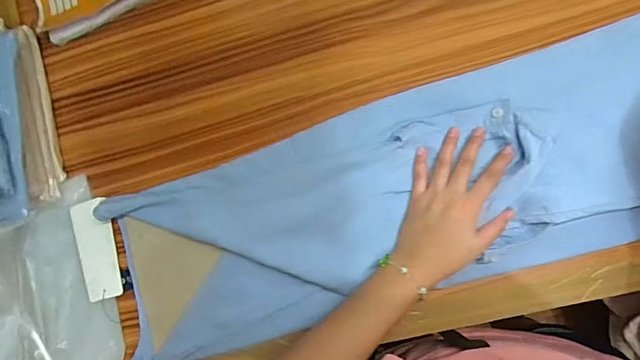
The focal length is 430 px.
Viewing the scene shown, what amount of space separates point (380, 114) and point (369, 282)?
18.4 centimetres

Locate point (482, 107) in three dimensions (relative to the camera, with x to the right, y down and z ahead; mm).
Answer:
(172, -76, 443)

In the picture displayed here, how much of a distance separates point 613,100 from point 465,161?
6.52 inches

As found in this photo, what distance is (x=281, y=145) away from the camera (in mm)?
493

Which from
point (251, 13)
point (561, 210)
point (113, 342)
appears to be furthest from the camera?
point (251, 13)

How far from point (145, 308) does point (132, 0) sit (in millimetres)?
381

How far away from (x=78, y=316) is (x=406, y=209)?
1.404 feet

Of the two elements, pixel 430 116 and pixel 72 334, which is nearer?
pixel 430 116

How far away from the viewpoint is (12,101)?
0.510 m

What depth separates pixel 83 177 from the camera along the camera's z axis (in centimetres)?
55.3

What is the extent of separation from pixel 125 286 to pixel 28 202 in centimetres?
13.8

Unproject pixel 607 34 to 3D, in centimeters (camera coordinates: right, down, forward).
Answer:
(30.0, -15.1, 43.5)

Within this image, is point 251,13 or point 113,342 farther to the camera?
point 251,13

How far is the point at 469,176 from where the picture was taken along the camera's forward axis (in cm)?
43.0

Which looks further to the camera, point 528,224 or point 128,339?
point 128,339

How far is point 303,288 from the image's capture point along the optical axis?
46.3 cm

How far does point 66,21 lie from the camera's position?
22.83 inches

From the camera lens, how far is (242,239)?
0.469m

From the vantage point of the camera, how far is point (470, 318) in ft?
1.484

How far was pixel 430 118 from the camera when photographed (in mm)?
457

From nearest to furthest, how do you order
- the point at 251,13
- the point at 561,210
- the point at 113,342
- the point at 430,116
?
the point at 561,210, the point at 430,116, the point at 113,342, the point at 251,13

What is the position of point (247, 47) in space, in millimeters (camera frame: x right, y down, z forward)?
(-91, -169, 569)

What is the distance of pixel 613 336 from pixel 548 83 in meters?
0.690
